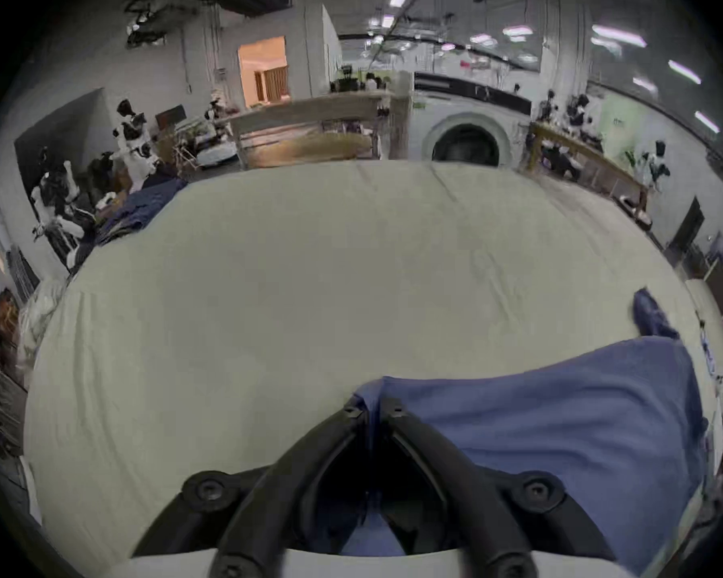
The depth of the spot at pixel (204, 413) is 5.9 inches.
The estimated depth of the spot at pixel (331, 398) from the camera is 6.6 inches.
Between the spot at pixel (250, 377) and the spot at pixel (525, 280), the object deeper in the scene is the spot at pixel (525, 280).
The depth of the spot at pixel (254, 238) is 12.3 inches.
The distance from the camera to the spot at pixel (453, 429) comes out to 5.0 inches.
